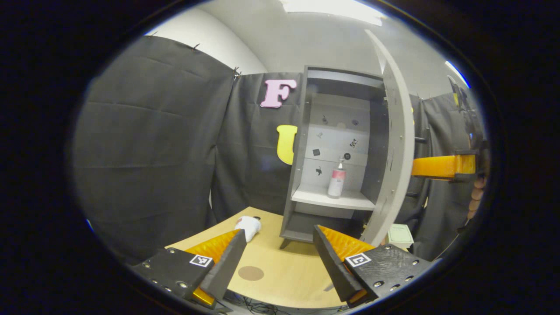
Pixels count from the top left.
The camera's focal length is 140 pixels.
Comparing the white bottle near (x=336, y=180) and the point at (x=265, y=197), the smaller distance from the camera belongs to the white bottle near (x=336, y=180).
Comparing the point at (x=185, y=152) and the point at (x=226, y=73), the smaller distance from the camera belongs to the point at (x=185, y=152).
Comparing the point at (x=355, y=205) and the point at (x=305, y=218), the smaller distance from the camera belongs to the point at (x=355, y=205).
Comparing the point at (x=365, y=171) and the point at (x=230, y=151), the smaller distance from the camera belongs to the point at (x=365, y=171).
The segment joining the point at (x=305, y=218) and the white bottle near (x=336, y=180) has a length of 33.8 cm.
